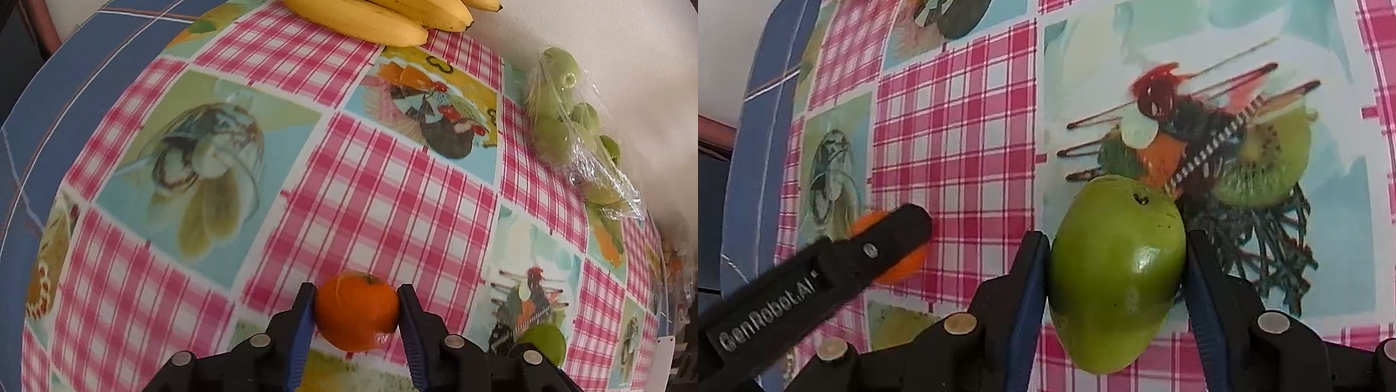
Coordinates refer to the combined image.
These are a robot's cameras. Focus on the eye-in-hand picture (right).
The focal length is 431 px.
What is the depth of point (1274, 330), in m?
0.069
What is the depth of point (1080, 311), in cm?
9.8
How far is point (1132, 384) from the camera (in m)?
0.125
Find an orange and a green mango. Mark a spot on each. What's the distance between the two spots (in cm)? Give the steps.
Orange: at (899, 265), depth ≈ 16.0 cm
Green mango: at (1116, 278), depth ≈ 9.6 cm
Gap in the image plane ≈ 9.3 cm
Depth gap = 16.0 - 9.6 = 6.4 cm
Distance = sqrt(gap in the image plane^2 + depth gap^2) = sqrt(9.3^2 + 6.4^2) = 11.3 cm
